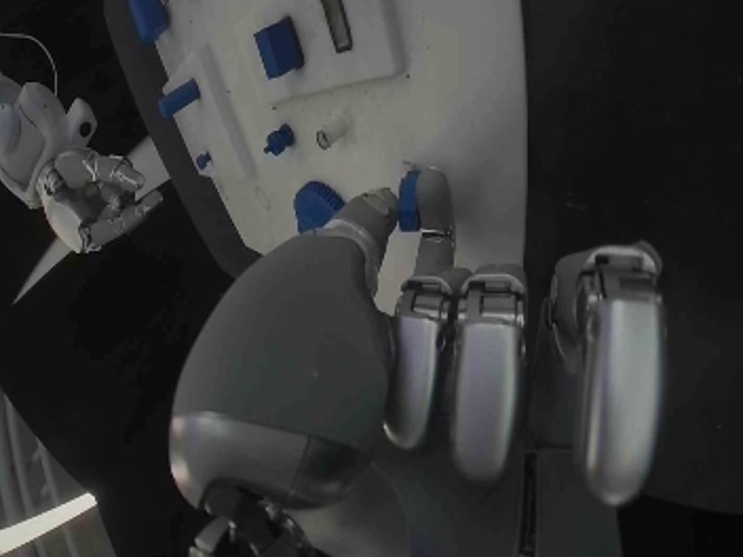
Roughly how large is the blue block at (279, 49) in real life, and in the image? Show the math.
Physical size ≈ 2.0 cm
Edges: (272, 26), (287, 72)
Size in pixels = sqrt((287 - 272)^2 + (72 - 26)^2) = 48 px
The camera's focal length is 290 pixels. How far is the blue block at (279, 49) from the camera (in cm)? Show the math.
Depth = focal length * physical size / size in pixels = 290 * 2.0 / 48 = 12.1 cm
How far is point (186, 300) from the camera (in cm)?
125.8
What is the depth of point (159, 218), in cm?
118.4
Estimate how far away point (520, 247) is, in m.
0.13
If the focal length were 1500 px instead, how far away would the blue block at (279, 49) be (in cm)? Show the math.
Depth = focal length * physical size / size in pixels = 1500 * 2.0 / 48 = 62.5 cm
